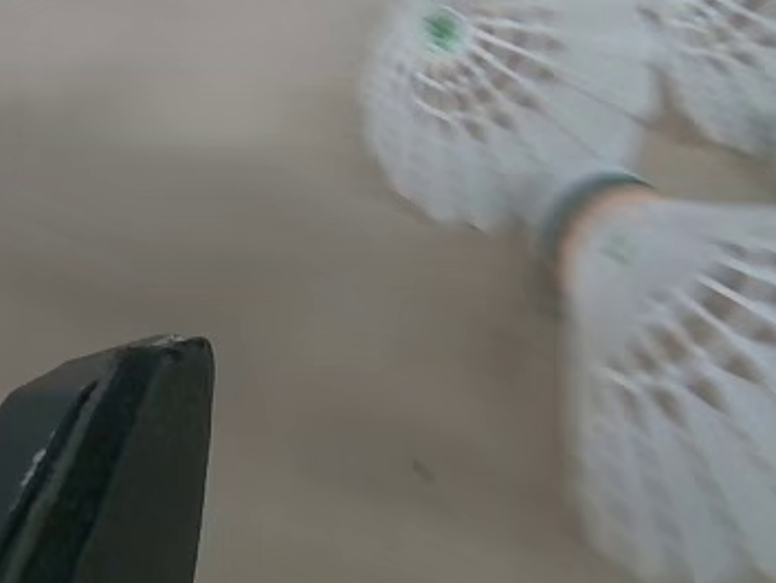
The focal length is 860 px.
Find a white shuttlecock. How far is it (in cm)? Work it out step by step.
Position in the image: (508, 71)
Opposite edges: (368, 138), (636, 10)
Span in the image = sqrt((636 - 368)^2 + (138 - 10)^2) = 297 px
Actual span ≈ 7.4 cm
Distance = focal length * actual span / span in the image = 860 * 7.4 / 297 = 21.4 cm
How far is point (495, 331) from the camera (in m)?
0.162
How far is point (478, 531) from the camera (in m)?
0.133
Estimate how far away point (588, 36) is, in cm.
21.0
